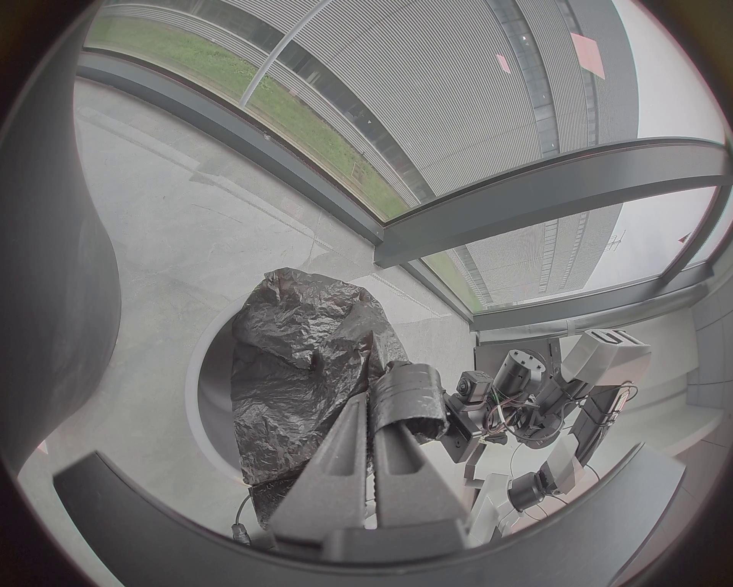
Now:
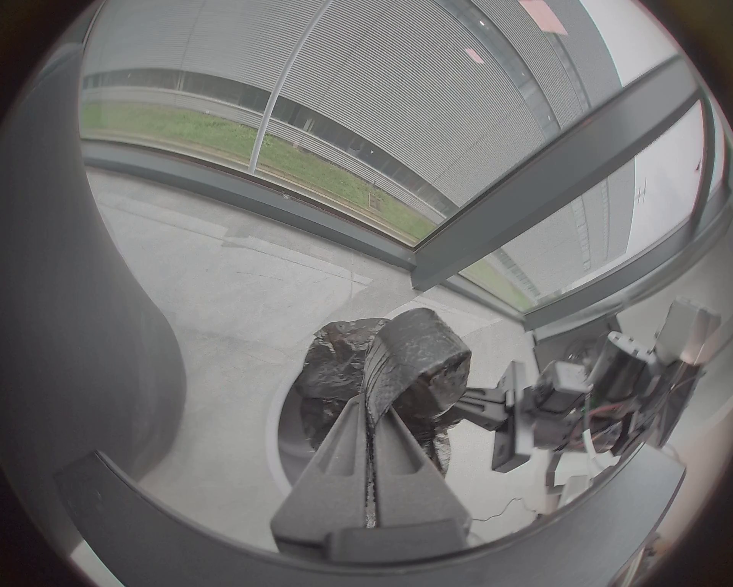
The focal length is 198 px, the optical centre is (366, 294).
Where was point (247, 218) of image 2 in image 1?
[220, 151]
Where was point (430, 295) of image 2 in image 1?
[389, 274]
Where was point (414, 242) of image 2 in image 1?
[386, 218]
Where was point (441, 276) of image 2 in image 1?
[403, 257]
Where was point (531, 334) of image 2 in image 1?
[476, 335]
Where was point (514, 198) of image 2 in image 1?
[493, 202]
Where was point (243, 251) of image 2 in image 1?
[207, 184]
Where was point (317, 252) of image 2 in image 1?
[285, 202]
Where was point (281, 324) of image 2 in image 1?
[230, 269]
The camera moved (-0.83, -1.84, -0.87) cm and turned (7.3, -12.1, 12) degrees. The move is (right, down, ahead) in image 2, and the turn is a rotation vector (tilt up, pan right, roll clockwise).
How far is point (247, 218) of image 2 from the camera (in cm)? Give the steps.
In image 1: (220, 151)
Lens distortion: too large to triangulate
Depth ≈ 44.0 cm
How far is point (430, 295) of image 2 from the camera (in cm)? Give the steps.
In image 1: (389, 274)
Lens distortion: small
With the camera's turn undone = (389, 274) rotated by (-7.3, 12.1, -12) degrees = (430, 290)
Disparity in y = 290 - 295 = -5 px, too small to triangulate
Depth ≈ 75.0 cm
